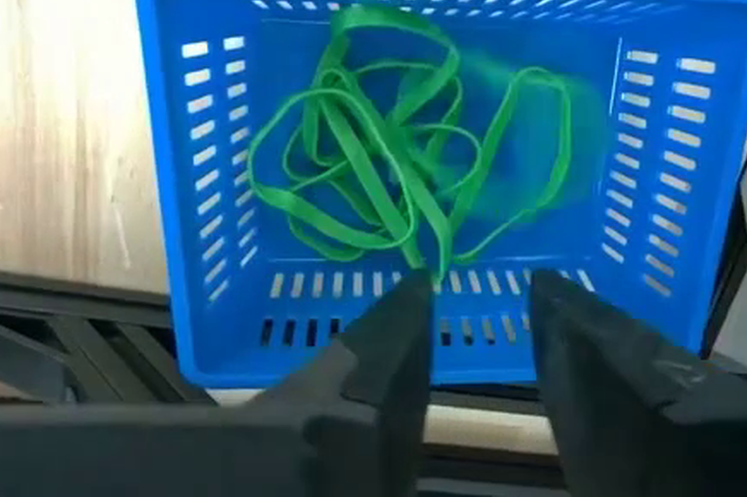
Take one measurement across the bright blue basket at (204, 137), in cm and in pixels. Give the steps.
Physical span: about 15.1 cm
Opposite edges: (156, 173), (737, 173)
Span in pixels = 737 - 156 = 581 px
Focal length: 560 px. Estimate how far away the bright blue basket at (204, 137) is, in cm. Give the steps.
Distance from the camera = focal length * physical span / span in pixels = 560 * 15.1 / 581 = 14.6 cm
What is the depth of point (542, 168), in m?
0.203
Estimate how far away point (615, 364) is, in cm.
6.8
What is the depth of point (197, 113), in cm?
14.4
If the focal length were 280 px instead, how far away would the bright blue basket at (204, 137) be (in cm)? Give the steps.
Distance from the camera = focal length * physical span / span in pixels = 280 * 15.1 / 581 = 7.3 cm
